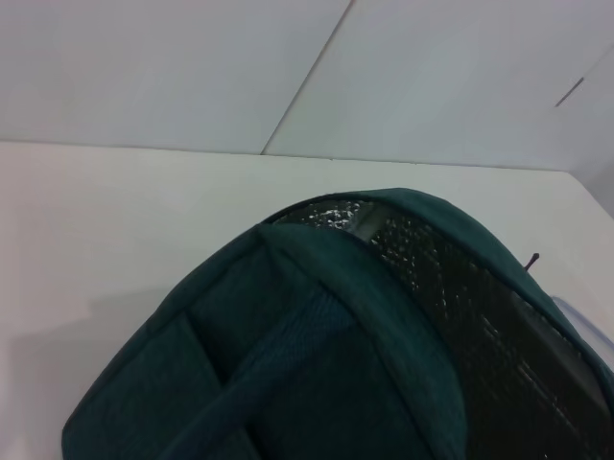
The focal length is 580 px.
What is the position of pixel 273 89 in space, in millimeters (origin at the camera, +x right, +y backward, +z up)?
(-21, -456, 112)

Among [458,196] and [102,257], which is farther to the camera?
[458,196]

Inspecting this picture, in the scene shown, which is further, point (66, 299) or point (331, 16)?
point (331, 16)

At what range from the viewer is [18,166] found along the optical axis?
37.6cm

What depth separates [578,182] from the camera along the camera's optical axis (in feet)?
2.895

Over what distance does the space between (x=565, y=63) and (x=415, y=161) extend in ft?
0.608

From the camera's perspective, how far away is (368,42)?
0.463m

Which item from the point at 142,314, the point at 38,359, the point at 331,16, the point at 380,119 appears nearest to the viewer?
the point at 38,359

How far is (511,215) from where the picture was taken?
0.700 m

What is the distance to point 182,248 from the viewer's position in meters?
0.402

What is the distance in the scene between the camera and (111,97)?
39.2 cm

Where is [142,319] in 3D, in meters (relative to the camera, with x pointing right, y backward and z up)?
(-0.094, -0.349, -0.052)

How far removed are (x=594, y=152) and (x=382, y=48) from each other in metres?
0.548

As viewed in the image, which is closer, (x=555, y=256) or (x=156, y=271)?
(x=156, y=271)

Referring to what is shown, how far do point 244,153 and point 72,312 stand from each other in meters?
0.224

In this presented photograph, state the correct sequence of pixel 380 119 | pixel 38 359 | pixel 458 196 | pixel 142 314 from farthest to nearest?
1. pixel 458 196
2. pixel 380 119
3. pixel 142 314
4. pixel 38 359

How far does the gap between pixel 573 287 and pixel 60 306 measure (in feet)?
1.801

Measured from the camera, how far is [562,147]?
2.654ft

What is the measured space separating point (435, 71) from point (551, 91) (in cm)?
20.7

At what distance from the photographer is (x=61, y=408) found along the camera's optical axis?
0.957ft

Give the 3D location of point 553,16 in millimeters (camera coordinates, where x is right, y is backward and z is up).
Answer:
(235, -550, 202)

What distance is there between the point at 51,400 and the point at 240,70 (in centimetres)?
25.3

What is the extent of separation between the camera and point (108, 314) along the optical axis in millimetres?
340
